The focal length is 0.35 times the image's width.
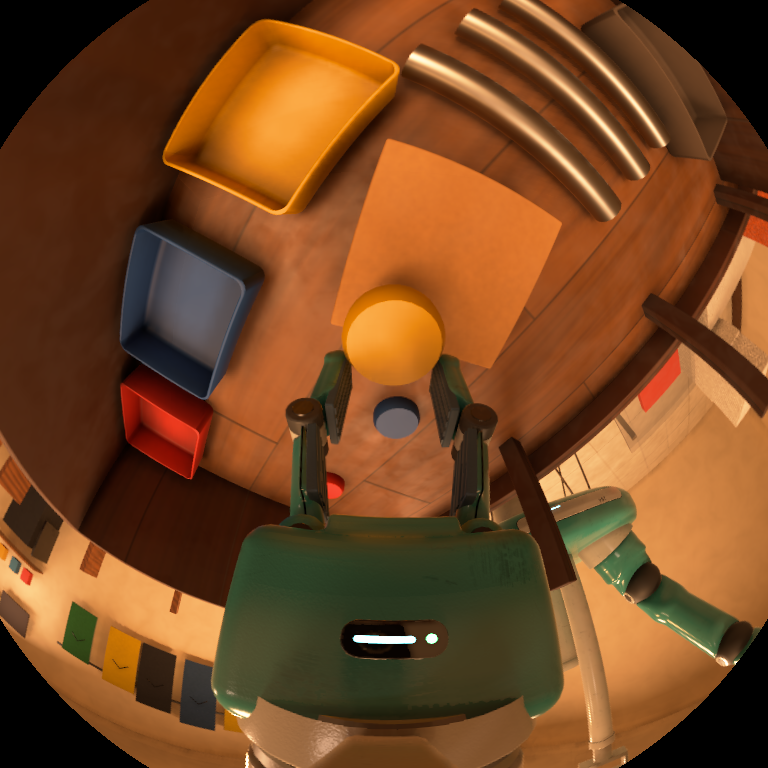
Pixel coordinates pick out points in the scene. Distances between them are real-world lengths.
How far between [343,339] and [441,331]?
4.5cm

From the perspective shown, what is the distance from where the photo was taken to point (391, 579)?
0.043 m

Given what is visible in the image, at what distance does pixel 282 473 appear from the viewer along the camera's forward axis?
0.355 m

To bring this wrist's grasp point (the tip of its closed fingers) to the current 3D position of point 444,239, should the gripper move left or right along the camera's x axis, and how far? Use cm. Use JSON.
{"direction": "right", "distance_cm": 3.1}

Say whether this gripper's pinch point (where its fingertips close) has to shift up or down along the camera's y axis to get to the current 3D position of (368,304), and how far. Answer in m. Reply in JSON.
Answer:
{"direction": "up", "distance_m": 0.035}

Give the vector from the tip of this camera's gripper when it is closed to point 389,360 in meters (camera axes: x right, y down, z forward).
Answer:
(-0.001, -0.012, -0.009)

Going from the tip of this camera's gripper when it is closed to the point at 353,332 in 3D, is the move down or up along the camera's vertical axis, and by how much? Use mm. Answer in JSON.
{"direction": "up", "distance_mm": 24}

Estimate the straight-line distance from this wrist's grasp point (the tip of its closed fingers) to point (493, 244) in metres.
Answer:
0.105

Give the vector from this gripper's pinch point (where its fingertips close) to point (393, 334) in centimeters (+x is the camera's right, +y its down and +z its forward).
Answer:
(0.0, -2.3, -1.7)

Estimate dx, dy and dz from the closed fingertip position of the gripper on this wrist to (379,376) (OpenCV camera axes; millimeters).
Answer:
(-6, -5, -4)

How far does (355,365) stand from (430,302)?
46 mm

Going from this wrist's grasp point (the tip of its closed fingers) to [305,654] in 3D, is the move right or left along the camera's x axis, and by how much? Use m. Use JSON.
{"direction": "left", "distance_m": 0.018}

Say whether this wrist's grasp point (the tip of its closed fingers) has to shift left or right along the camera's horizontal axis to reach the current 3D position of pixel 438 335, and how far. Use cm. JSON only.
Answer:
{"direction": "right", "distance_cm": 2.1}

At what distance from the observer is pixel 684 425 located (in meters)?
1.781

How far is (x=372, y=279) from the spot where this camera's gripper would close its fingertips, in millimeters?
65

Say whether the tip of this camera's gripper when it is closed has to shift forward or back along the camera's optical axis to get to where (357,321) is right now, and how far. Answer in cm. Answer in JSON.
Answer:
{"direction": "back", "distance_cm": 2.1}

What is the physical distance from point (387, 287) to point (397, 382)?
0.046 meters

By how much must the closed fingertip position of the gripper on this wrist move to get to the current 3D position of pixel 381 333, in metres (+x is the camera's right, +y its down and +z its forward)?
(-0.005, -0.024, -0.017)

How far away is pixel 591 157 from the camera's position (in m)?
0.130

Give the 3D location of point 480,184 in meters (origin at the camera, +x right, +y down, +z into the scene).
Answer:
(0.054, -0.113, 0.117)
